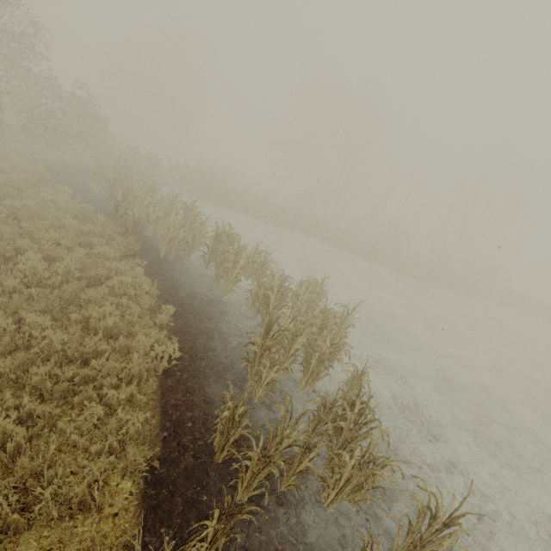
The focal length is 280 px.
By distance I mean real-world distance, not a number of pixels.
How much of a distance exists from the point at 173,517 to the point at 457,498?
19.8ft

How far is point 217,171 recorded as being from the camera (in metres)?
29.8

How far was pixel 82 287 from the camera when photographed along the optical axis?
6.68 metres

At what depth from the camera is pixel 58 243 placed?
8.70 meters

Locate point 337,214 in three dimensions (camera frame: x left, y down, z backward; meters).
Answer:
(-6.93, -6.74, -30.58)

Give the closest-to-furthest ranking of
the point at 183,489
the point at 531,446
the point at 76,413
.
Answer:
1. the point at 183,489
2. the point at 76,413
3. the point at 531,446

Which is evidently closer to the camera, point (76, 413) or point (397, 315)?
point (76, 413)

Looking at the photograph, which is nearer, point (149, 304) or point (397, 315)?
point (149, 304)

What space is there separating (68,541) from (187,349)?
3.84 meters

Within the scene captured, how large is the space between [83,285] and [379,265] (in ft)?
74.7

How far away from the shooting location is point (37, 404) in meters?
4.25

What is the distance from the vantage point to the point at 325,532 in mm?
4457

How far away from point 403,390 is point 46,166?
21.0 meters

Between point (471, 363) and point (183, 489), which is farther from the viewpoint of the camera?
point (471, 363)

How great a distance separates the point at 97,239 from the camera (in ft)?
31.1

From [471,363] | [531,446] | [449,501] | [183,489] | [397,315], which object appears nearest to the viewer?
[183,489]

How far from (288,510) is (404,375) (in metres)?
6.85

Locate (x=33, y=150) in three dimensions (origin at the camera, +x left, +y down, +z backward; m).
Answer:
(13.89, -7.18, -15.79)

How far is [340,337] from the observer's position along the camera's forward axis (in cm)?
812

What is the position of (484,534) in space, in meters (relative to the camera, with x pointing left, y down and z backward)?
(-4.19, 5.19, -5.53)
